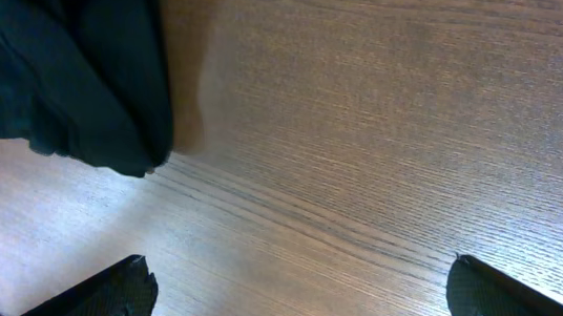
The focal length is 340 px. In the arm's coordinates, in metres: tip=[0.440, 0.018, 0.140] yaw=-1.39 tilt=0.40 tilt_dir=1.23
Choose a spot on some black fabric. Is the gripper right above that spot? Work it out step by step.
Black fabric: at (67, 65)
Going straight down, the gripper lands at: (377, 153)
Offset right in the image ≈ -0.227 m
Offset up in the image ≈ 0.058 m
Image right, in the arm's axes = (cos(yaw), sin(yaw)) = (cos(-1.39), sin(-1.39)) = (0.180, -0.984)
Image up, in the arm's axes = (-sin(yaw), cos(yaw)) = (0.984, 0.180)
Move = offset right × image right + offset up × image up = -0.227 × (0.180, -0.984) + 0.058 × (0.984, 0.180) = (0.016, 0.234) m
Target = tip + move = (0.440, 0.018) + (0.016, 0.234) = (0.456, 0.252) m
Distance to move = √(0.016² + 0.234²) = 0.235 m
Lined up (within 0.02 m)? 0.235 ≥ 0.02, so no
